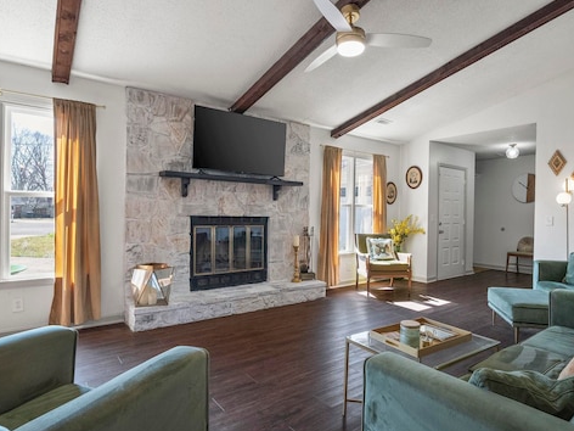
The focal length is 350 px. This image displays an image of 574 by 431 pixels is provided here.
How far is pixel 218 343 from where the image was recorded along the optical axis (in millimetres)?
3285

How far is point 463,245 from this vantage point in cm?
670

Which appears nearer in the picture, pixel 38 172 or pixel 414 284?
pixel 38 172

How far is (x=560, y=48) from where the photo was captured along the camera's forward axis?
12.7 ft

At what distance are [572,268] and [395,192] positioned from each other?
3172mm

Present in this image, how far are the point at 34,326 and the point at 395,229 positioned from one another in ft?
16.8

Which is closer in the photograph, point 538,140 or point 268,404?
point 268,404

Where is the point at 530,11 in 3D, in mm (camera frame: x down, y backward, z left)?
(-1968, -3272, -2363)

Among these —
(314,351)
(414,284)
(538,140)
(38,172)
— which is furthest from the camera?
(414,284)

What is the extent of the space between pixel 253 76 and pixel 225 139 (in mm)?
859

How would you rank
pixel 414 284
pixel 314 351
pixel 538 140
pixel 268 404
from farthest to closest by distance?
pixel 414 284
pixel 538 140
pixel 314 351
pixel 268 404

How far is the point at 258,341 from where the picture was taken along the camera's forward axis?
11.0ft

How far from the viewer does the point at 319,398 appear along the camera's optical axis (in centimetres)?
230

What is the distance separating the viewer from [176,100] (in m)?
4.26

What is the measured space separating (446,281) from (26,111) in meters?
6.28

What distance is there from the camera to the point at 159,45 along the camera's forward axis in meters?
3.34

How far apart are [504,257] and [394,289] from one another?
3.36 metres

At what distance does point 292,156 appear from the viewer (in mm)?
5171

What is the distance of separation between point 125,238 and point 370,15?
334 cm

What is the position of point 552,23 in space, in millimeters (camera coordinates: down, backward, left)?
(-2000, -3517, -2782)

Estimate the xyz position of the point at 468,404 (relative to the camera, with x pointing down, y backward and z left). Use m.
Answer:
(0.58, -1.03, -0.56)

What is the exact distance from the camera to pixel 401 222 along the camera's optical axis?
20.9ft

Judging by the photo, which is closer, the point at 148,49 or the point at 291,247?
the point at 148,49
